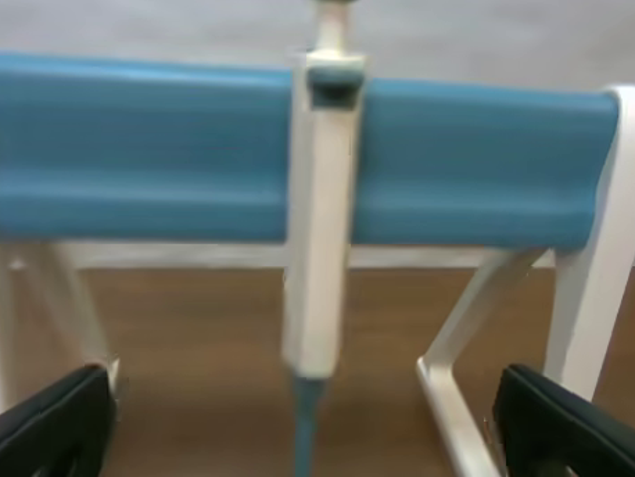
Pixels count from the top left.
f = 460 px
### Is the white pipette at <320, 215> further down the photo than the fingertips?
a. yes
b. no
b

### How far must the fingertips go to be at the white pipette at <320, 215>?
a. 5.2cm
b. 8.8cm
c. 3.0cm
b

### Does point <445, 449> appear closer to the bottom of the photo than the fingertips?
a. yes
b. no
a

